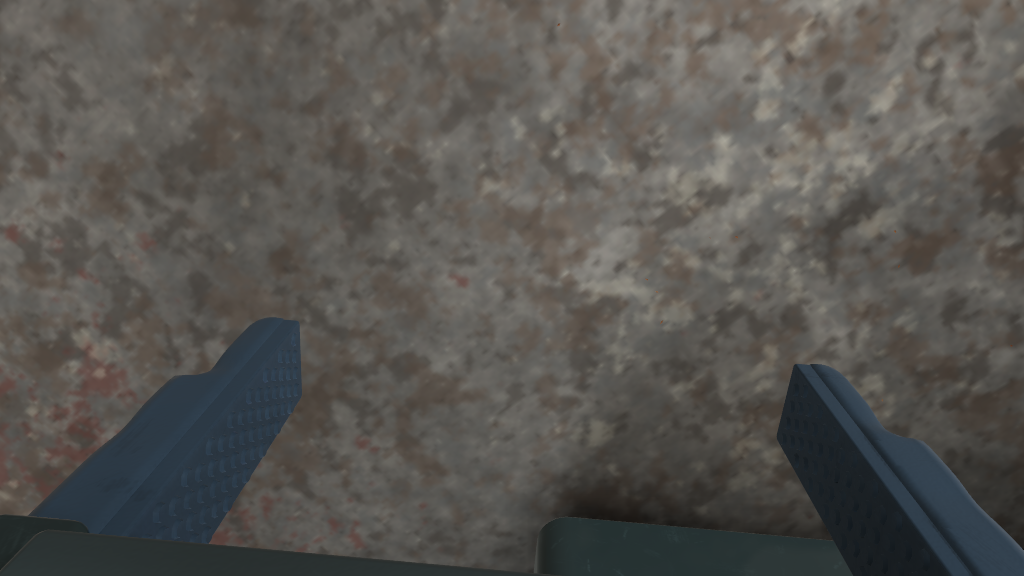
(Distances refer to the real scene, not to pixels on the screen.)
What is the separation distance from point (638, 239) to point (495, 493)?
203mm

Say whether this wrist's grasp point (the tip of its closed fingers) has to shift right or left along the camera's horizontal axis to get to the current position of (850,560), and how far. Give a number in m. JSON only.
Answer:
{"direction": "right", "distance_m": 0.053}

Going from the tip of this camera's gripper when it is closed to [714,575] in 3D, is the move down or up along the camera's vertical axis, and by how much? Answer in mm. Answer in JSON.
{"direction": "down", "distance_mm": 146}

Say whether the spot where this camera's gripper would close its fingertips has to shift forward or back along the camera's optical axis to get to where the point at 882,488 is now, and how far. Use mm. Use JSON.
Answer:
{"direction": "back", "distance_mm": 46}

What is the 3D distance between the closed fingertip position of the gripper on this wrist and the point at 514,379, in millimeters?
295

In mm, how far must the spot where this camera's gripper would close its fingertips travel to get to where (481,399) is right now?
305

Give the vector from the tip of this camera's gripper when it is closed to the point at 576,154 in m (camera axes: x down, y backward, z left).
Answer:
(-0.097, -0.240, -0.030)

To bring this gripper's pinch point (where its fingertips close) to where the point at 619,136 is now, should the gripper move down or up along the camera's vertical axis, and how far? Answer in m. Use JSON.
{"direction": "up", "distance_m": 0.106}

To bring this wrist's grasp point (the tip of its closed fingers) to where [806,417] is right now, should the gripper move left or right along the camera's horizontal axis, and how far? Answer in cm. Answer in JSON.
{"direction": "right", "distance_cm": 5.5}

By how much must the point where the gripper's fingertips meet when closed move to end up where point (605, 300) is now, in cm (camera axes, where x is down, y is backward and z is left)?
(-1.3, -27.1, -5.1)

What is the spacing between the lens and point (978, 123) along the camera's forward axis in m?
0.387

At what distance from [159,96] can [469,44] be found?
7.06 inches

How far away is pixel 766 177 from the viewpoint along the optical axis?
402 mm

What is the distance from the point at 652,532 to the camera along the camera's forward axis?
1.448ft

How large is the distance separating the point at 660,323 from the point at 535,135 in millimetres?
139

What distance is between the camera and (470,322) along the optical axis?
0.442 meters

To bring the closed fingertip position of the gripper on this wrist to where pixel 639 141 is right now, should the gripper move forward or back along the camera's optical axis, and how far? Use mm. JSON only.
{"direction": "forward", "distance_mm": 236}

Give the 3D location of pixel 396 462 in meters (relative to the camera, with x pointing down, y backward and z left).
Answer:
(0.119, -0.482, 0.079)

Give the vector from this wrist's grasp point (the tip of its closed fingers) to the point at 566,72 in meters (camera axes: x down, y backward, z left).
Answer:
(-0.139, -0.224, -0.023)

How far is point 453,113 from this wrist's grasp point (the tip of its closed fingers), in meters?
0.266
